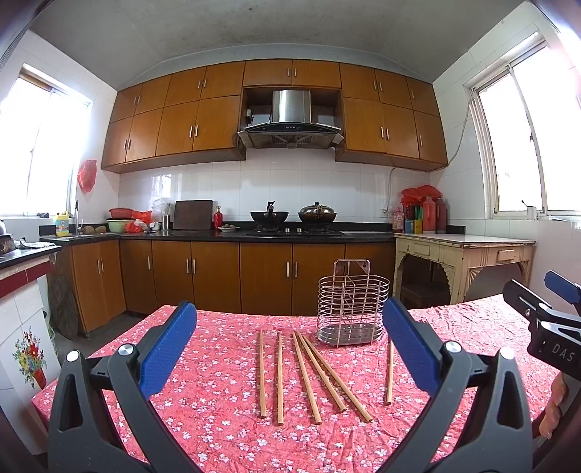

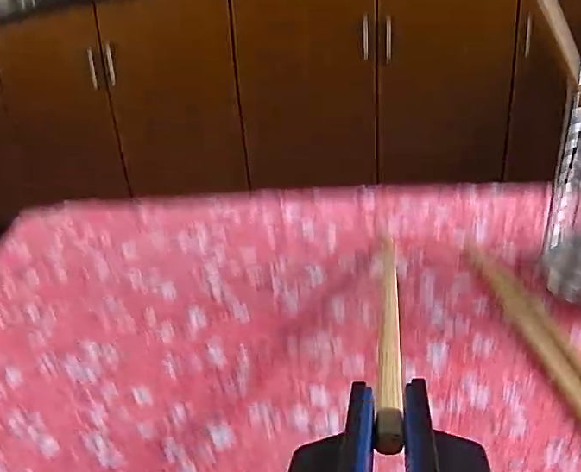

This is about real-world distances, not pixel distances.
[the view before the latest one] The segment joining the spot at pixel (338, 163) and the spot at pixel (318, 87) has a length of 2.5 feet.
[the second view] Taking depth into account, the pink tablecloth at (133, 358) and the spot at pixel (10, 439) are 0.3 feet apart.
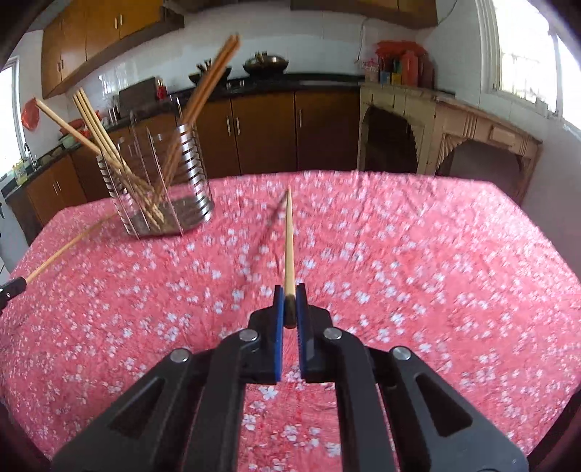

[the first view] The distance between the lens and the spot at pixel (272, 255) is 5.2 feet.
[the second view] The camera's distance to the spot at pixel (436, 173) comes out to 5.0 feet.
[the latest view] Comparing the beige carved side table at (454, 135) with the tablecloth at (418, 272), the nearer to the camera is the tablecloth.
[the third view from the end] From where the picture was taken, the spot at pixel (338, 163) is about 6.9 feet away.
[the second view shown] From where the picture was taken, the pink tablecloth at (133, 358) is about 1.0 feet away.
